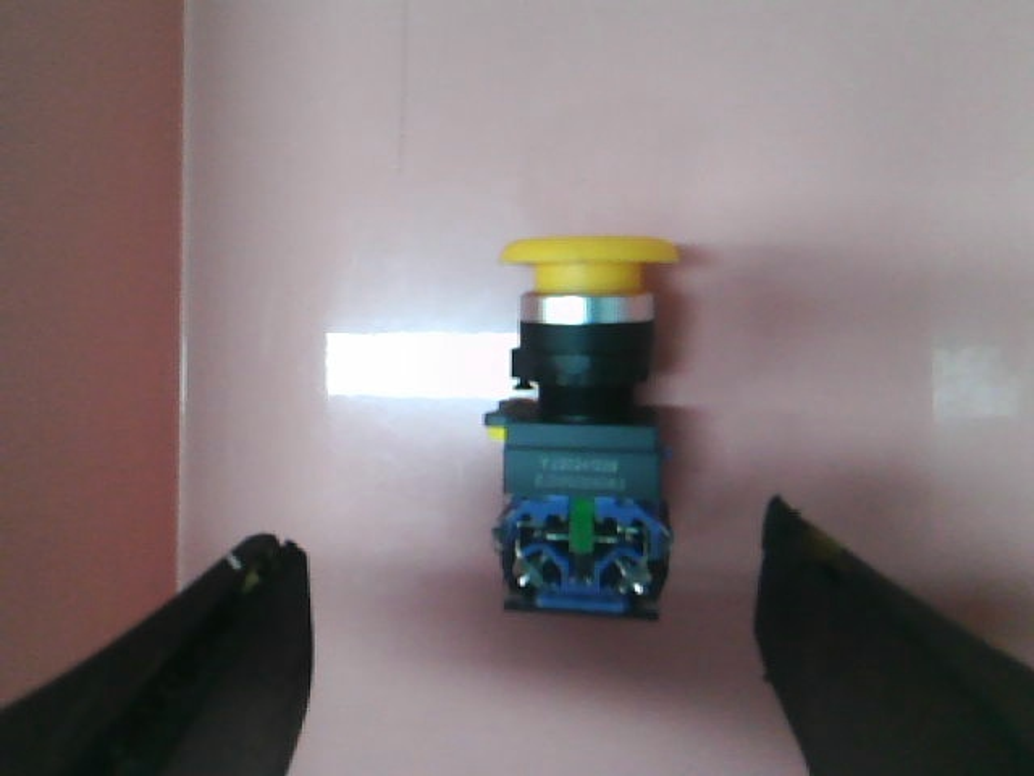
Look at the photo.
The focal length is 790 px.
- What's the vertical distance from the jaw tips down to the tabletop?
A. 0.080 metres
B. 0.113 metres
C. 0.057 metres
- A
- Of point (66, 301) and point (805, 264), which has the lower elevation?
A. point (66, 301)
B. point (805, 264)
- B
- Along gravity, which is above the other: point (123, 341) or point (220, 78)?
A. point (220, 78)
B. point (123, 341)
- B
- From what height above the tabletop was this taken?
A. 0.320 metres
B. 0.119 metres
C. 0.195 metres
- C
